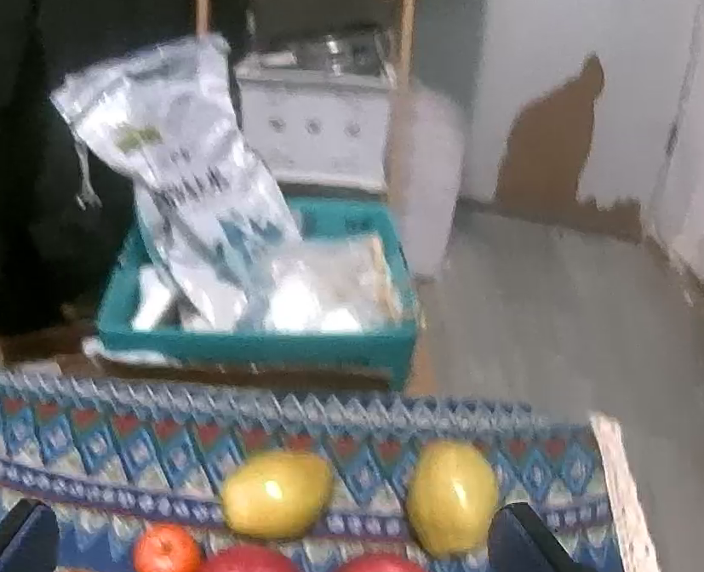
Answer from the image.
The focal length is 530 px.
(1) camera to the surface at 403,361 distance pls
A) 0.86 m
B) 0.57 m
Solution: B
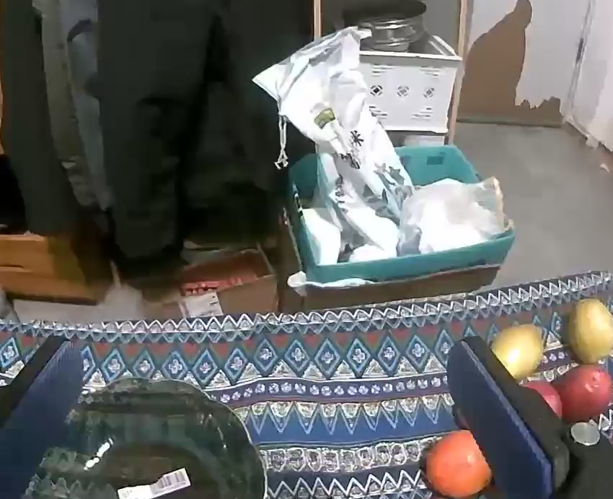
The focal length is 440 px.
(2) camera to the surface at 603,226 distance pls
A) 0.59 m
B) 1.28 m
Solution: B
